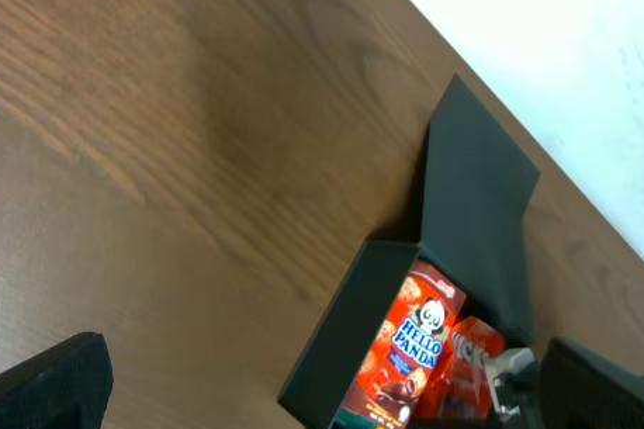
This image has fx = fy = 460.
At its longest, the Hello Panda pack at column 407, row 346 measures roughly 13.9 cm.
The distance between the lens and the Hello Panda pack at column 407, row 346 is 39.9 cm.
